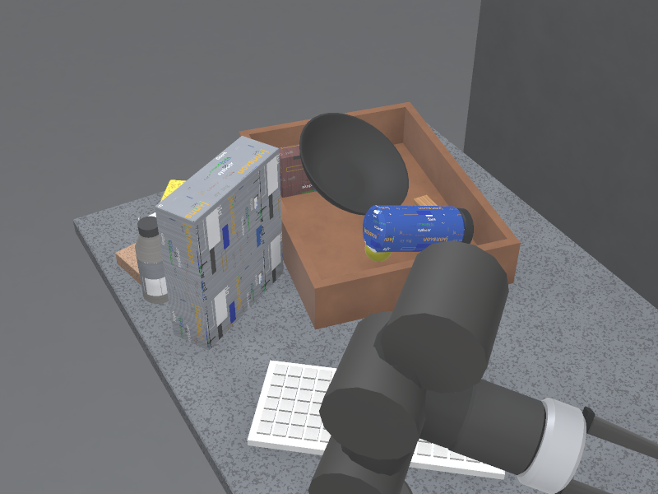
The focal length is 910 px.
| the bottle near (150, 262) to point (382, 101) straight line | 1.98 meters |
| the box near (222, 240) to the jar near (414, 227) straight line | 0.29 meters |
| the bowl near (352, 163) to point (319, 265) straight line | 0.20 meters |
| point (127, 367) to point (276, 142) straight line | 0.88 meters |
